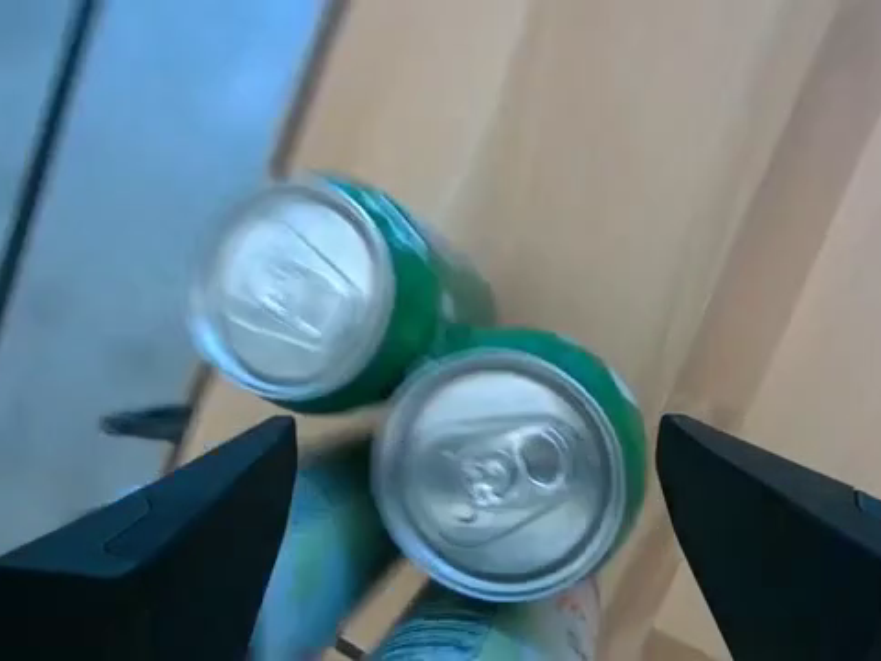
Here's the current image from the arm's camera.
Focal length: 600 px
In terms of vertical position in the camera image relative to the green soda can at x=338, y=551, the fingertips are further up.
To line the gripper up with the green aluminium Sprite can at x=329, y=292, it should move 0.031 meters left and 0.016 meters up.
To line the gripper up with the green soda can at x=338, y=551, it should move 0.028 meters left and 0.038 meters down.
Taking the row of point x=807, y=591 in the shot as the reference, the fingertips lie above it.
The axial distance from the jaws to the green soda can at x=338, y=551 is 0.015 meters.
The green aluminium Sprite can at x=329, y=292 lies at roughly 0.146 meters from the camera.
